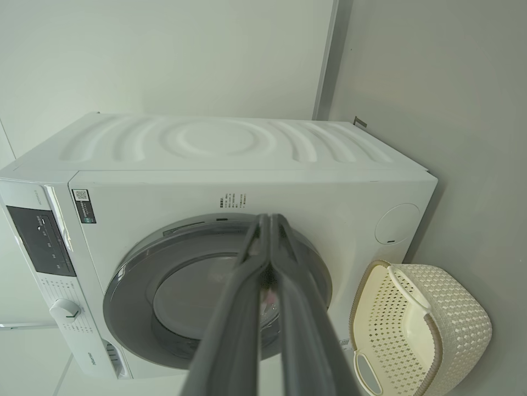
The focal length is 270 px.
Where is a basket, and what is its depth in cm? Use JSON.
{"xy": [463, 308], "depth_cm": 46.4}
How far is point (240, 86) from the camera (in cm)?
97.6
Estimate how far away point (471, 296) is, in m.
0.489
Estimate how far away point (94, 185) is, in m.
0.452
